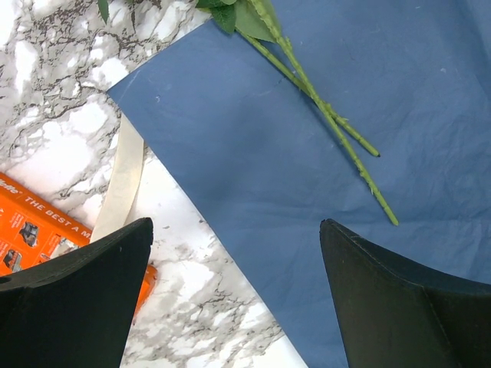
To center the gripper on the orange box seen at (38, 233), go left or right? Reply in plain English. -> In this image, the orange box seen at (38, 233) sits on the gripper's left.
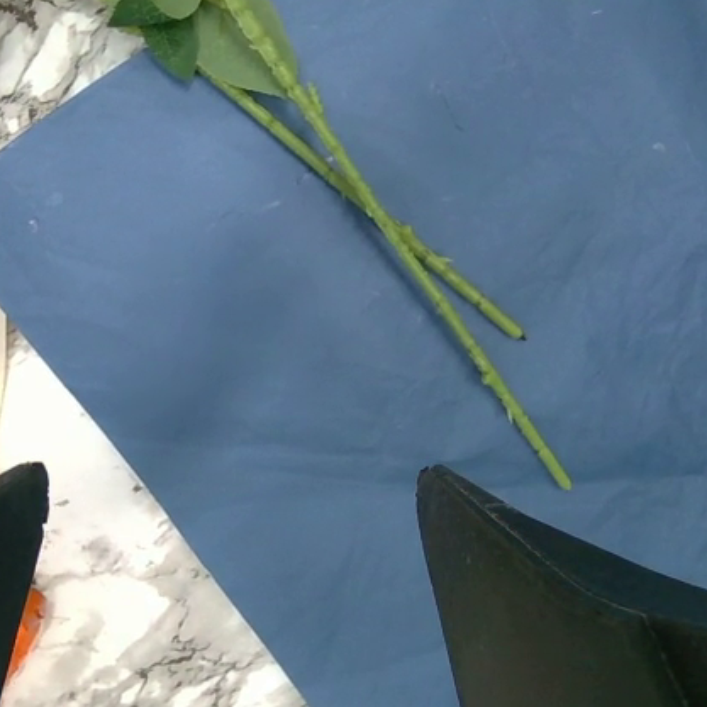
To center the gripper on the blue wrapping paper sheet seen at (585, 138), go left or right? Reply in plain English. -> In this image, the blue wrapping paper sheet seen at (585, 138) sits on the gripper's right.
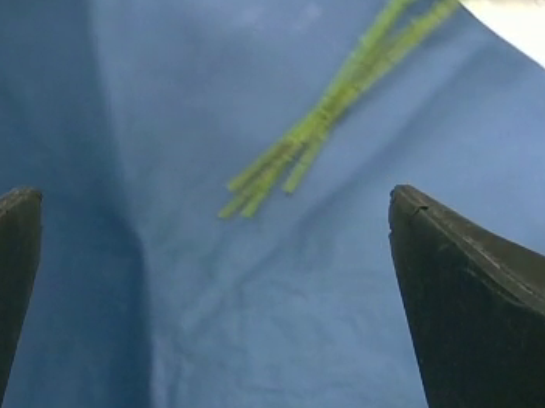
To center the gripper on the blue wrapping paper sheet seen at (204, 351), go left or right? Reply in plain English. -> In this image, the blue wrapping paper sheet seen at (204, 351) sits on the gripper's left.
